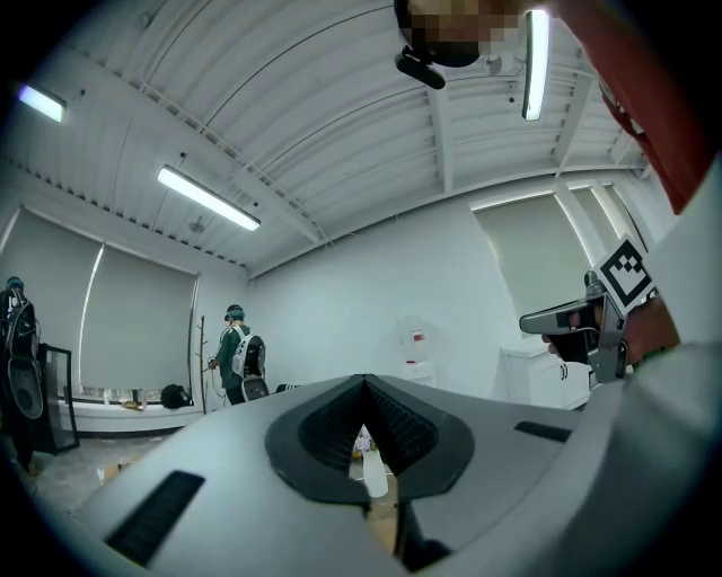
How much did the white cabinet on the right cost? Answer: The photo can't show what the cabinet cost, so I can't tell.
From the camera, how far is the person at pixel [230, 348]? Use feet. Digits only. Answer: 5.0
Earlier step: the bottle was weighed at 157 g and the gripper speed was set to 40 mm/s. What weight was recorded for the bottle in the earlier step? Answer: 157 g
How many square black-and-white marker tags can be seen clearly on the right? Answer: There is one black-and-white marker tag.
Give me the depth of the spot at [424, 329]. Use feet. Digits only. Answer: 5.9
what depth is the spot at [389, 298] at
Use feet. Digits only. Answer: 6.8
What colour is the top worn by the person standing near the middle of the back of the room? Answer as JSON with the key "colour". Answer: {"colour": "green"}
